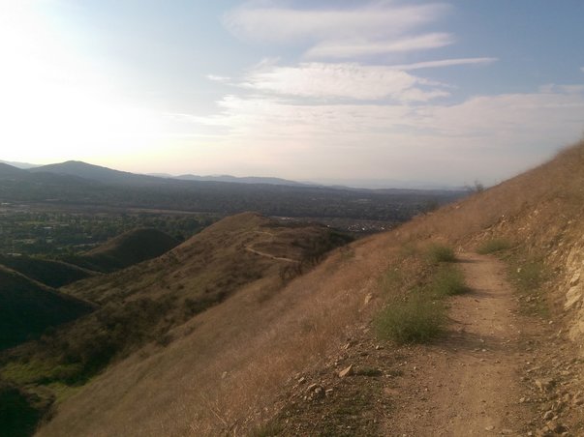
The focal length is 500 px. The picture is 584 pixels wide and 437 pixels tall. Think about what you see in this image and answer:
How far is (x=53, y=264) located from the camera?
59.7 metres

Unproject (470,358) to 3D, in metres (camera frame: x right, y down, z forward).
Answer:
(2.49, 1.95, 6.83)

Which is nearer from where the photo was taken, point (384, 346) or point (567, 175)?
point (384, 346)

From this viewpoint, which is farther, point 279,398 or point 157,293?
point 157,293

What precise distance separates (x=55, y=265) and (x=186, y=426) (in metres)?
57.2

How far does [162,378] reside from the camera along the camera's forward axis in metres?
19.1

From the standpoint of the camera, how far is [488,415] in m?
5.30

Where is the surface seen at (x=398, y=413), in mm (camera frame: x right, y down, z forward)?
(1230, 2252, 5701)

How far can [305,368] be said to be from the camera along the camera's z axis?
7.69m

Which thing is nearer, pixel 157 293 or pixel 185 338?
pixel 185 338

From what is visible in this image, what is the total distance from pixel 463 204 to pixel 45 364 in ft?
85.7

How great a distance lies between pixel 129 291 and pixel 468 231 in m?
35.0

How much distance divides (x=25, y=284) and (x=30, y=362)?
1310 centimetres

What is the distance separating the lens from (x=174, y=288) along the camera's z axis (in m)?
38.9

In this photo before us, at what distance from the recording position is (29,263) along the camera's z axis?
2230 inches

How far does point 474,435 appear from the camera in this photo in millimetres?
5006

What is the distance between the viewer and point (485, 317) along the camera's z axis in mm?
8356

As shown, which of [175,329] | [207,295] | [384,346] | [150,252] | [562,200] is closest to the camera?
[384,346]

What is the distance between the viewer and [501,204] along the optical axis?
17393 millimetres

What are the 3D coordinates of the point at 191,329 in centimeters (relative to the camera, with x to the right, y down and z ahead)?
(-509, 564, 2583)

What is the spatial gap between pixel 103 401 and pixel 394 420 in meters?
18.4

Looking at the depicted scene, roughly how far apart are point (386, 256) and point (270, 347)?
6.43 metres

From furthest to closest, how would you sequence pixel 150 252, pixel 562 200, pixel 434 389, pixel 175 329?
1. pixel 150 252
2. pixel 175 329
3. pixel 562 200
4. pixel 434 389
